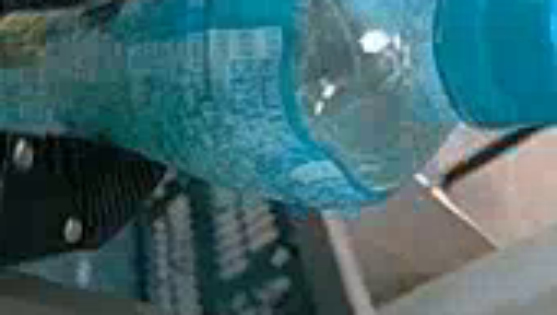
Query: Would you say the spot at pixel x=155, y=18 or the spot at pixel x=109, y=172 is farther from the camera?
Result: The spot at pixel x=109, y=172.
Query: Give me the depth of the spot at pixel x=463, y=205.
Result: Around 1375 mm.
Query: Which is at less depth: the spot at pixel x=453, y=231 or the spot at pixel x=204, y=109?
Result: The spot at pixel x=204, y=109.
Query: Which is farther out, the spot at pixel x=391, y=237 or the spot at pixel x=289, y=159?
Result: The spot at pixel x=391, y=237.
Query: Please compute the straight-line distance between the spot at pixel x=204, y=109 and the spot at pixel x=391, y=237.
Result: Around 1179 mm.
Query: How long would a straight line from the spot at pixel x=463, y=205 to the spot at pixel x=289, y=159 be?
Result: Around 1306 mm.
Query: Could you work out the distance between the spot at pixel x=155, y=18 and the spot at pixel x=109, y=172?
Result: Around 42 mm.
